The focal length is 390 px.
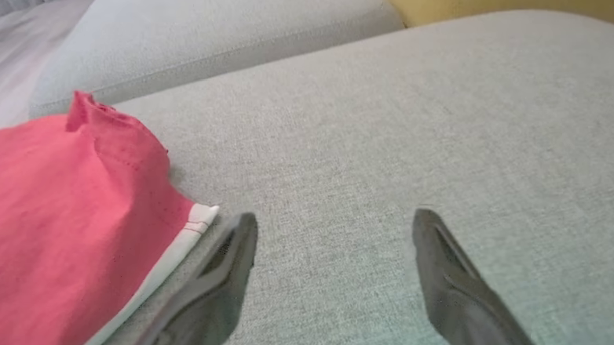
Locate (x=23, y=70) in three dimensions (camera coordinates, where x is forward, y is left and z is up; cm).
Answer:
(185.8, 130.7, 47.1)

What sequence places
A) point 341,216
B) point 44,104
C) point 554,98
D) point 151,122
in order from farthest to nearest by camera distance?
point 44,104 > point 151,122 > point 554,98 > point 341,216

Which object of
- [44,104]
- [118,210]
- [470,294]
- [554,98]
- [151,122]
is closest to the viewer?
[470,294]

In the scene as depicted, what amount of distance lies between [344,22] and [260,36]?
120 millimetres

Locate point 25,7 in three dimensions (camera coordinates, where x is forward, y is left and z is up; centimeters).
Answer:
(317.8, 221.1, 129.9)

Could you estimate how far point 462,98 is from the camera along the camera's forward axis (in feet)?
0.811

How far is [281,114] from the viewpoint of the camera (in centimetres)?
27.0

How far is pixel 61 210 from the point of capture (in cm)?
17.0

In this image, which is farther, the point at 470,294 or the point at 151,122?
the point at 151,122

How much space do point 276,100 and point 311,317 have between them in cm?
18.1

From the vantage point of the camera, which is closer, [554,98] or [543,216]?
[543,216]

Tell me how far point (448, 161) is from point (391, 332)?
10.0 cm

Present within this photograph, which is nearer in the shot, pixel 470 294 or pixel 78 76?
pixel 470 294

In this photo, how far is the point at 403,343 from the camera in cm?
13.3

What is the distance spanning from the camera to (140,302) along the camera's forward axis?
0.159 meters

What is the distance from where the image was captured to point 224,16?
574 mm

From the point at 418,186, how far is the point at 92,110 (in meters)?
0.172

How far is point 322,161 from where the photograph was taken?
217mm

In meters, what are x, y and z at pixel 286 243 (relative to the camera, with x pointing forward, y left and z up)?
(0.175, 0.009, -0.033)

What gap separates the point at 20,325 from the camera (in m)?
0.137

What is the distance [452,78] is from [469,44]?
7.3cm

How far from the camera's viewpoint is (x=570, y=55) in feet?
0.910

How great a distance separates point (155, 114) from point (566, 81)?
0.297 meters
